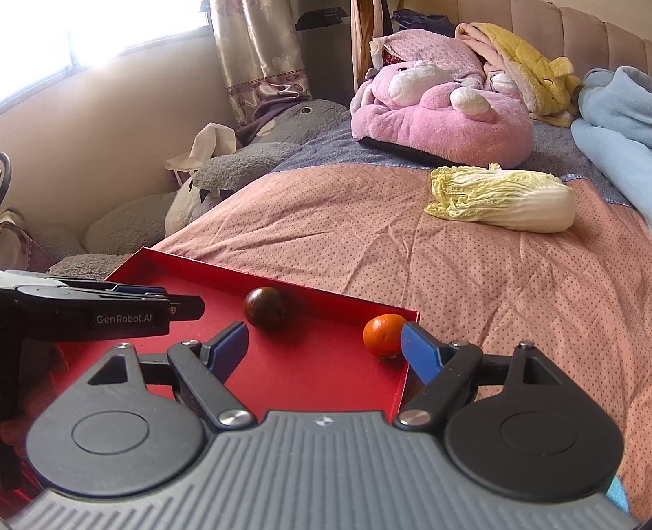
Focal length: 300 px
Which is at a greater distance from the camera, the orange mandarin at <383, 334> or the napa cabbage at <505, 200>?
napa cabbage
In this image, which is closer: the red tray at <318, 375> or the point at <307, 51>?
red tray at <318, 375>
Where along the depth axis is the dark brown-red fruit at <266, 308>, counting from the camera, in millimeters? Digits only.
259
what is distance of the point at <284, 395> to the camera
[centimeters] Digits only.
21.8
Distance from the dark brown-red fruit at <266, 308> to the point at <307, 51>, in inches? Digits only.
66.8
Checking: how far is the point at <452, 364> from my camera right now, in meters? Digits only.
0.081
